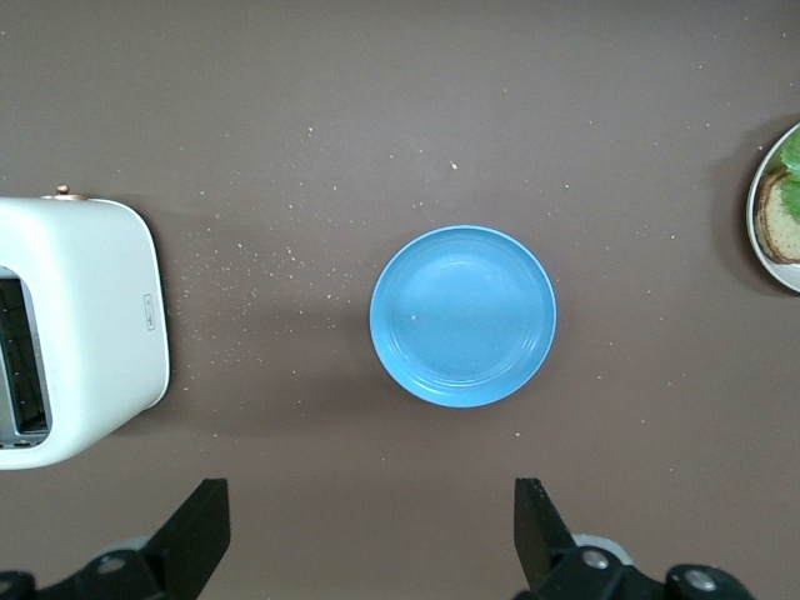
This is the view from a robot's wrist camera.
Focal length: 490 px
Which is closer to the camera if you compare the toaster and the blue plate?
[a] the toaster
[b] the blue plate
=> a
Looking at the blue plate, how wide is it?
[a] 92 millimeters
[b] 62 millimeters
[c] 199 millimeters
[d] 135 millimeters
=> c
